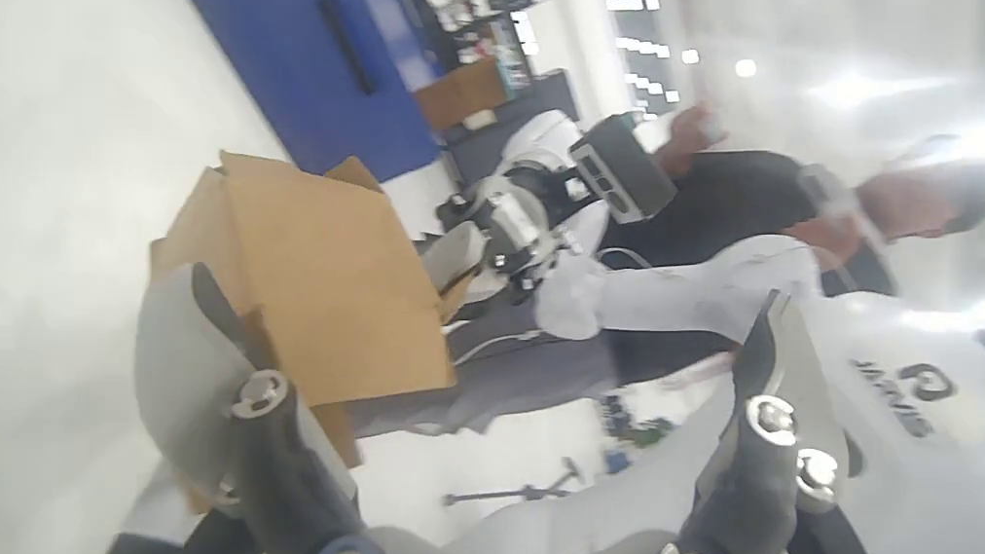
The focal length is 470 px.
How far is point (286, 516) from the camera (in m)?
0.07
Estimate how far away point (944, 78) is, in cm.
368.2
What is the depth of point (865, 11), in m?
4.20
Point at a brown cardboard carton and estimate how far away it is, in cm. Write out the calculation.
Location: (469, 89)
Edges: (452, 71), (471, 114)
Size in the image = √((471 − 452)² + (114 − 71)²) = 47 px
Physical size ≈ 8.3 cm
Depth = focal length × physical size / size in the image = 470 × 8.3 / 47 = 83.0 cm
